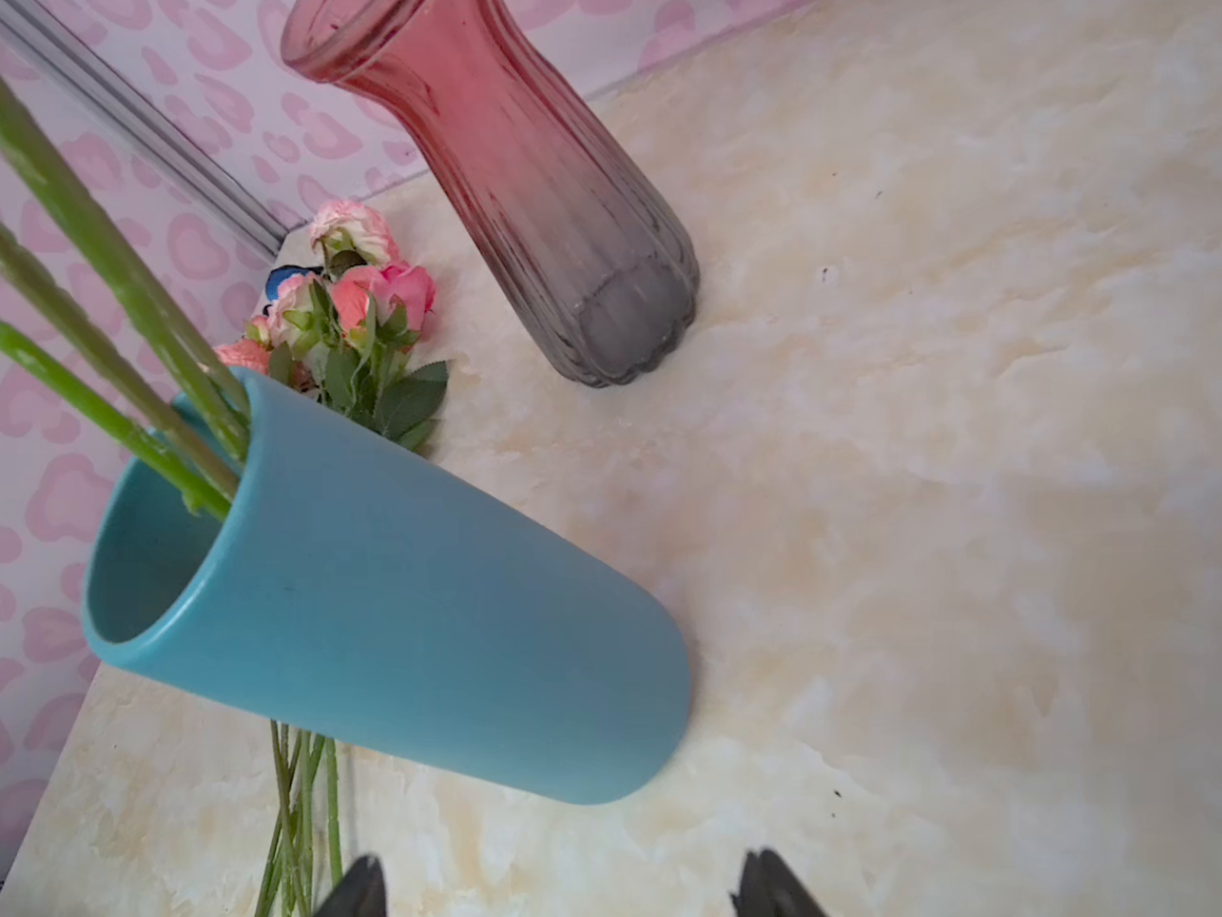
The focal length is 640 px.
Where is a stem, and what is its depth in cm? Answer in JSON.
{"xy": [187, 369], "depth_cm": 13.7}
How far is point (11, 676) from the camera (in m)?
0.64
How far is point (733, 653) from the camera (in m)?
0.28
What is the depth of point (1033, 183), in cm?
29.1
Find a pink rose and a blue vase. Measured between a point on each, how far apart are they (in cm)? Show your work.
Pink rose: at (346, 226), depth ≈ 53.3 cm
Blue vase: at (378, 611), depth ≈ 15.7 cm
Difference across the image ≈ 28.5 cm
Depth difference = 53.3 - 15.7 = 37.6 cm
Distance = √(difference across the image² + depth difference²) = √(28.5² + 37.6²) = 47.2 cm
